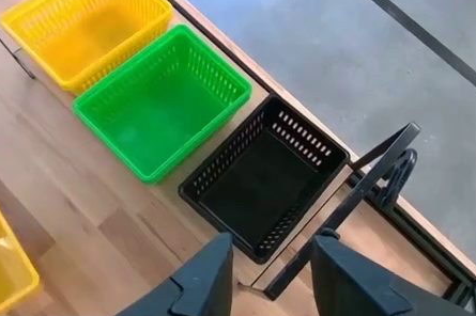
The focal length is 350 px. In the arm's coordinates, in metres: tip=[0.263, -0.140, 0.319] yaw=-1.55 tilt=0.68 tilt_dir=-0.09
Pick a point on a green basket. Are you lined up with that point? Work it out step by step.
Green basket: pixel (172, 95)
Spot straight below the gripper: (225, 286)
Offset right in the picture ~ -0.073 m
Offset up in the picture ~ 0.231 m
Picture right, in the arm's axes = (cos(yaw), sin(yaw)) = (cos(-1.55), sin(-1.55)) = (0.021, -1.000)
Picture up, in the arm's axes = (-sin(yaw), cos(yaw)) = (1.000, 0.021)
Move = offset right * picture right + offset up * picture up = -0.073 * (0.021, -1.000) + 0.231 * (1.000, 0.021) = (0.229, 0.078) m
Goal = tip + move = (0.263, -0.140) + (0.229, 0.078) = (0.492, -0.062) m
Length of the move = sqrt(0.229**2 + 0.078**2) = 0.242 m
Lined up (within 0.02 m)? 0.242 >= 0.02, so no
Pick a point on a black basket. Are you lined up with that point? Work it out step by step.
Black basket: pixel (258, 183)
Spot straight below the gripper: (225, 286)
Offset right in the picture ~ 0.035 m
Offset up in the picture ~ 0.118 m
Picture right, in the arm's axes = (cos(yaw), sin(yaw)) = (cos(-1.55), sin(-1.55)) = (0.021, -1.000)
Picture up, in the arm's axes = (-sin(yaw), cos(yaw)) = (1.000, 0.021)
Move = offset right * picture right + offset up * picture up = 0.035 * (0.021, -1.000) + 0.118 * (1.000, 0.021) = (0.119, -0.033) m
Goal = tip + move = (0.263, -0.140) + (0.119, -0.033) = (0.382, -0.173) m
Length of the move = sqrt(0.119**2 + (-0.033)**2) = 0.123 m
Lined up (within 0.02 m)? 0.123 >= 0.02, so no
